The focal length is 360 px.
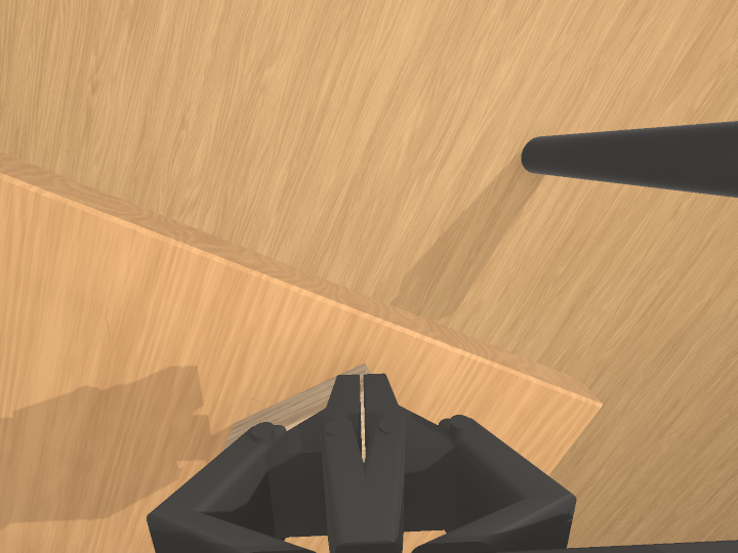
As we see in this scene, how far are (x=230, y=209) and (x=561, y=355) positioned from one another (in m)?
1.061

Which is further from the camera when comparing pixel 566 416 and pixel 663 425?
pixel 663 425

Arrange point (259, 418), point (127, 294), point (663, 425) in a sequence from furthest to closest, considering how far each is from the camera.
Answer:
point (663, 425)
point (259, 418)
point (127, 294)

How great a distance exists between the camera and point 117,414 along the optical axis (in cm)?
20.0

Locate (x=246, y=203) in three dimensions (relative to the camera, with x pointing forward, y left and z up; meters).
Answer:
(0.915, 0.313, 0.187)

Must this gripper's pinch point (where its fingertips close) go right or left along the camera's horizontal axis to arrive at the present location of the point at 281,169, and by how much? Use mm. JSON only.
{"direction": "left", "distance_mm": 217}

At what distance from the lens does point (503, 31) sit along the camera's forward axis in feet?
2.679

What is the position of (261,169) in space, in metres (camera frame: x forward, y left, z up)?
(0.890, 0.266, 0.266)

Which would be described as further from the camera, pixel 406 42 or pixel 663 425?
pixel 663 425

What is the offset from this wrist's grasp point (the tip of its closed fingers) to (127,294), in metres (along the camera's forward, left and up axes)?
(0.076, 0.118, 0.029)

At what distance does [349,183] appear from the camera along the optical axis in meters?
0.911

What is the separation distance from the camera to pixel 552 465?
0.229 m

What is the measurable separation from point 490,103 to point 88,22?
0.914m

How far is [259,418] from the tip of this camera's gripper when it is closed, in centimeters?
12.0

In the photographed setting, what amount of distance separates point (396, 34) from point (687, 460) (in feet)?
5.558

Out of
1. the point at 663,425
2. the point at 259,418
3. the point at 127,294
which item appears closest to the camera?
the point at 127,294

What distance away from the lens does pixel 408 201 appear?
3.062 ft

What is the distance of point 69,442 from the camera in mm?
205

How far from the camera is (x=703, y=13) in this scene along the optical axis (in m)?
0.825

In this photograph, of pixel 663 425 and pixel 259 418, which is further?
pixel 663 425

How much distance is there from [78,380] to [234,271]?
10.8 centimetres

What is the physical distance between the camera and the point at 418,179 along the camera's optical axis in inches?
36.08

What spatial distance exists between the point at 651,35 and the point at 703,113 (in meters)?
0.245

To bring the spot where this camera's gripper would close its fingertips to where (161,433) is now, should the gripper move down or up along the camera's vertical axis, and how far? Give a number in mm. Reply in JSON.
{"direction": "down", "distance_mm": 53}

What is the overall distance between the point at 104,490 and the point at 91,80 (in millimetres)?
946

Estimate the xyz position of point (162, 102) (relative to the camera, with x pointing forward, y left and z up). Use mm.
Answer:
(831, 480, 403)

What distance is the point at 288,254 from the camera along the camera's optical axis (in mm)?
965
